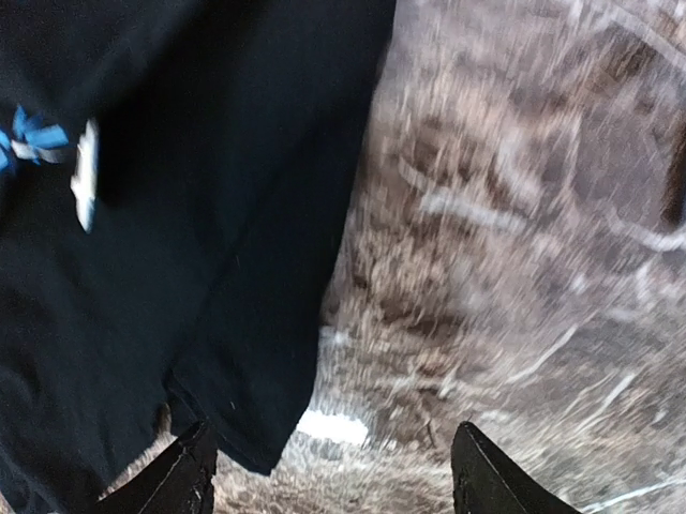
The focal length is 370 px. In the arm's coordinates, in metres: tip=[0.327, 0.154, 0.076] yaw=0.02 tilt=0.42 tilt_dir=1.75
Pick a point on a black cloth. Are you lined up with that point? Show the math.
Black cloth: at (229, 106)
Where the gripper would land: (344, 372)
Error right in the picture ≈ -0.048 m
Error up in the picture ≈ 0.115 m
Picture right, in the arm's axes = (cos(yaw), sin(yaw)) = (cos(0.02), sin(0.02)) = (1.000, 0.020)
Picture up, in the arm's axes = (-sin(yaw), cos(yaw)) = (-0.020, 1.000)
Move = error right × picture right + error up × picture up = -0.048 × (1.000, 0.020) + 0.115 × (-0.020, 1.000) = (-0.050, 0.114) m
Target = tip + move = (0.327, 0.154) + (-0.050, 0.114) = (0.277, 0.268) m
Distance to move = √((-0.050)² + 0.114²) = 0.124 m
Lined up (within 0.02 m)? 0.124 ≥ 0.02, so no
